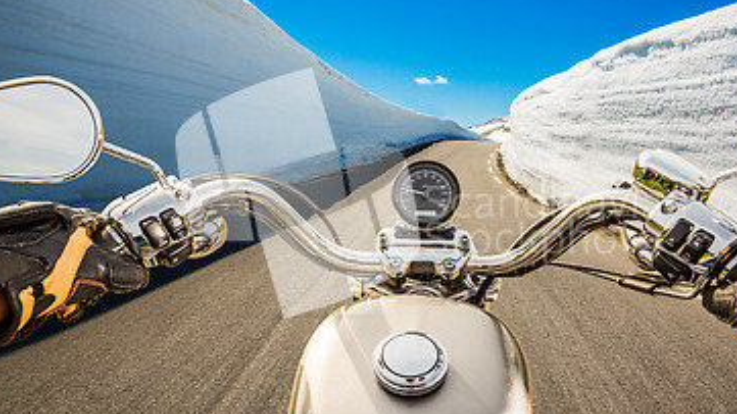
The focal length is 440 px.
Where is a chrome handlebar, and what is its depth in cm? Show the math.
Position in the image: (337, 255)
Opposite edges: (105, 211), (644, 215)
Span in pixels = √((644 - 105)² + (215 - 211)²) = 539 px
True span ≈ 52.2 cm
Depth = focal length × true span / span in pixels = 440 × 52.2 / 539 = 42.6 cm
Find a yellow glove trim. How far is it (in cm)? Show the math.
Position in the image: (58, 276)
Opposite edges: (17, 329), (86, 229)
Span in pixels = √((86 - 17)² + (329 - 229)²) = 121 px
True span ≈ 9.1 cm
Depth = focal length × true span / span in pixels = 440 × 9.1 / 121 = 33.1 cm
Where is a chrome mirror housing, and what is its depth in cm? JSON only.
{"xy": [21, 131], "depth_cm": 38.4}
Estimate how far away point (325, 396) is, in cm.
28.9
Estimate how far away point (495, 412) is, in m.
0.285
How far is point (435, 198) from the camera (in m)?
0.433
